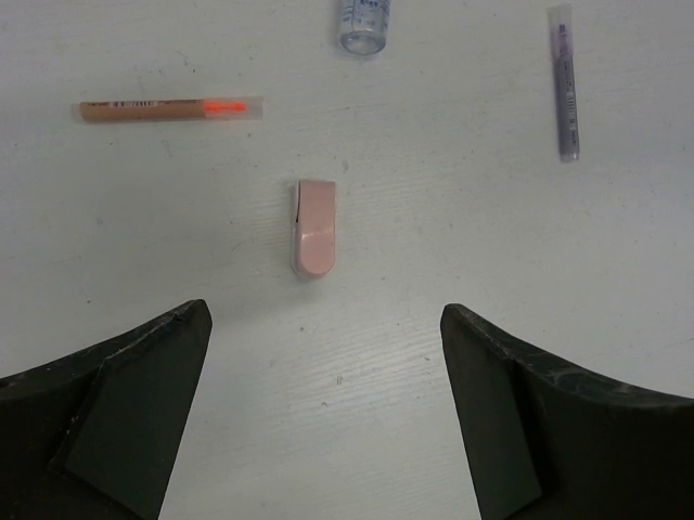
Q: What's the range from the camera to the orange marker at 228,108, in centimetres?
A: The depth is 28.5 cm.
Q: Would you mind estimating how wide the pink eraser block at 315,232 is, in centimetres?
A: 2.4 cm or so.
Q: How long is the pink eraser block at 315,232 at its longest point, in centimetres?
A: That's around 6.1 cm.
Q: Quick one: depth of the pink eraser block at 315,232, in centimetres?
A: About 26.1 cm.
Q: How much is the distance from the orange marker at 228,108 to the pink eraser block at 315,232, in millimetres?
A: Estimated: 106 mm.
